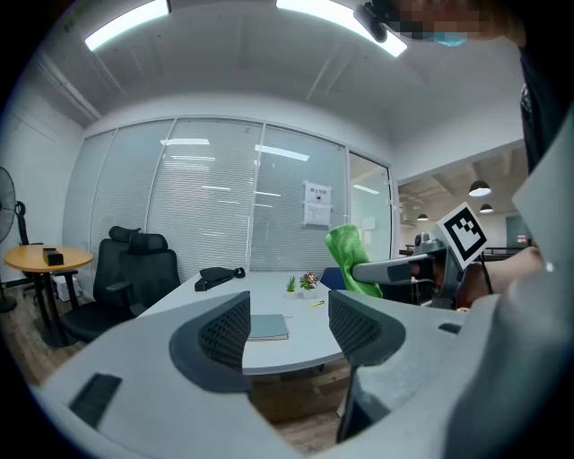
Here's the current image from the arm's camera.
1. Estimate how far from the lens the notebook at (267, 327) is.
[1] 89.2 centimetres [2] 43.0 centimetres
2
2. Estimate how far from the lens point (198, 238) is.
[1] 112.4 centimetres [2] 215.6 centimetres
1
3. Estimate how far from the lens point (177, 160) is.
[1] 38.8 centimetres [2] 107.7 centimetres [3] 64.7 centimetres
2
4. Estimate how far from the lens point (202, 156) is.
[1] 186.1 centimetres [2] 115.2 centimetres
2
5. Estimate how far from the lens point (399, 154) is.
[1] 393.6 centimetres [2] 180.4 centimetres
2
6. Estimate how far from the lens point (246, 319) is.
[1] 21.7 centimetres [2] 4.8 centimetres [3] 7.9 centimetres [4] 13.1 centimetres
3
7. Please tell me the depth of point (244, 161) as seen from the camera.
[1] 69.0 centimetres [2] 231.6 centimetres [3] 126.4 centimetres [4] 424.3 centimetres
3
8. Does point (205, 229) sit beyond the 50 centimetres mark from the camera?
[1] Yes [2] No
1
